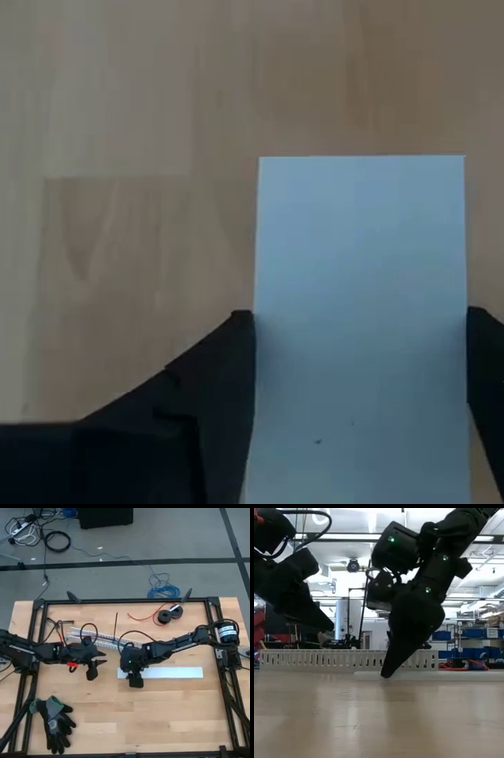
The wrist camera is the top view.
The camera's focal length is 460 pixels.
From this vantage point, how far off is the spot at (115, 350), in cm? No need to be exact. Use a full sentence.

The spot at (115, 350) is at a depth of 14 centimeters.

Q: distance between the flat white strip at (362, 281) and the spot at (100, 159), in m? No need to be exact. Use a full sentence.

A string stretched from the flat white strip at (362, 281) to the spot at (100, 159) would measure 0.09 meters.

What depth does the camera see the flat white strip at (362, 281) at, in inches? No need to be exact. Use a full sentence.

Measured from the camera, the flat white strip at (362, 281) is 5 inches away.

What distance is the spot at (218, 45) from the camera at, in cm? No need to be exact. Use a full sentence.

Along the camera's viewing axis, the spot at (218, 45) is 15 centimeters out.

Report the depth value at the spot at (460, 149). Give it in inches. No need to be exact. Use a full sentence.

In camera coordinates, the spot at (460, 149) has a depth of 5 inches.

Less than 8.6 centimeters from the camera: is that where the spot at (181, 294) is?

No

